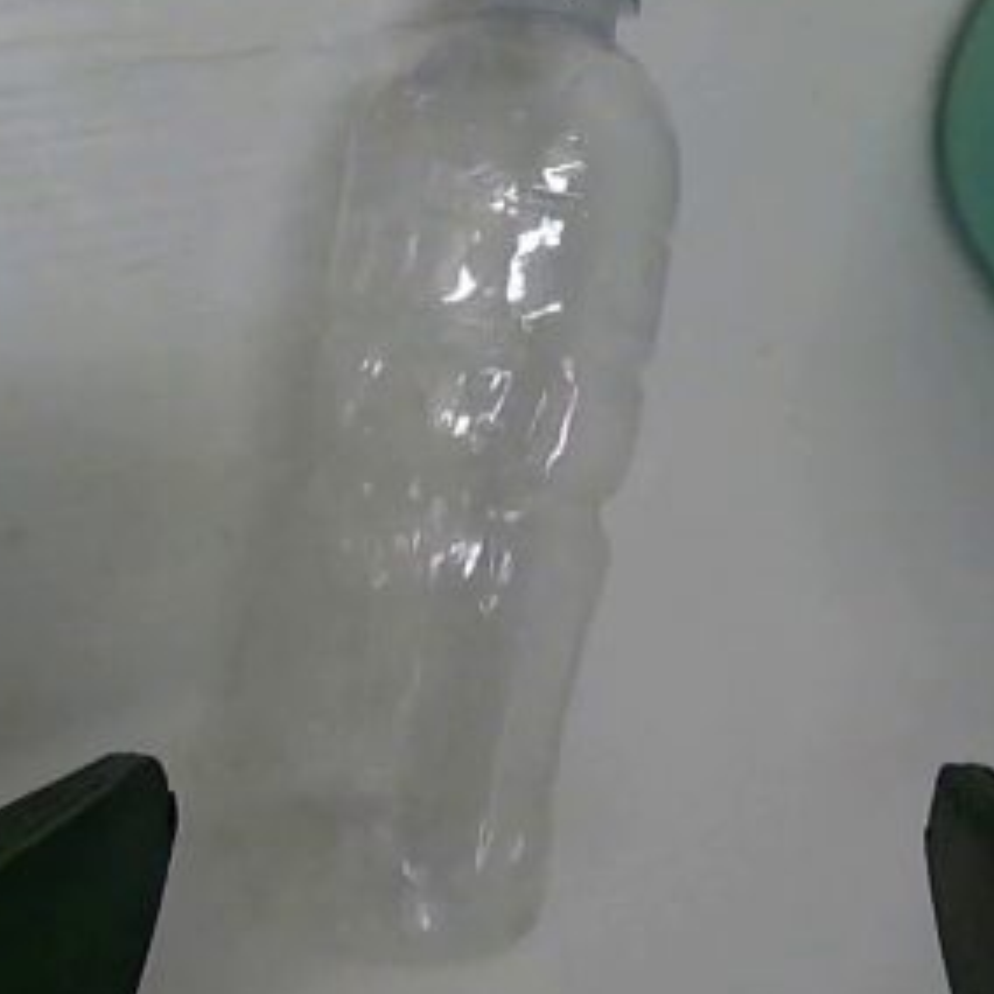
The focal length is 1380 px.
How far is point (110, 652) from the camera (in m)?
0.277
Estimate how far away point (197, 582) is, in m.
0.283
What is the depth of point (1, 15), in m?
0.236
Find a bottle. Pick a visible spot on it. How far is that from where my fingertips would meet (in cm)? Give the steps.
Where the fingertips would meet: pixel (540, 791), depth ~ 14.9 cm
Bottle: pixel (512, 176), depth ~ 25.6 cm
Forward = object depth - fingertip depth = 25.6 - 14.9 = 10.7 cm
Right of the fingertips ~ -0.9 cm
Down from the fingertips ~ -10.3 cm
Total distance = sqrt(forward**2 + right**2 + down**2) = sqrt(10.7**2 + (-0.9)**2 + (-10.3)**2) = 14.9 cm
